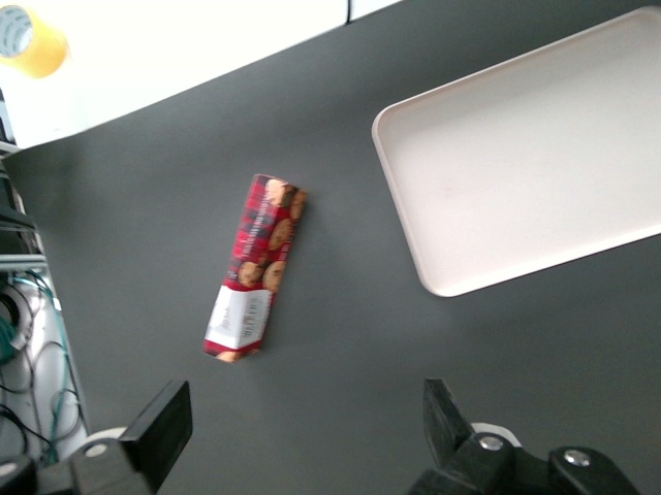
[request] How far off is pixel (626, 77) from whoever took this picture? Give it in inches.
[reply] about 18.7 in
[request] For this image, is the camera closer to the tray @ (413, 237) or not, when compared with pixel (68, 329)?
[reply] yes
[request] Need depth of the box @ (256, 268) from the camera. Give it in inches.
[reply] about 19.4 in
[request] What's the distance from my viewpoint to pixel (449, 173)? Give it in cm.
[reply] about 51.2 cm
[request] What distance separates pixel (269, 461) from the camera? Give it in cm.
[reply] about 54.2 cm
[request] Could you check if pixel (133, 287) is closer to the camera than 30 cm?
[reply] no
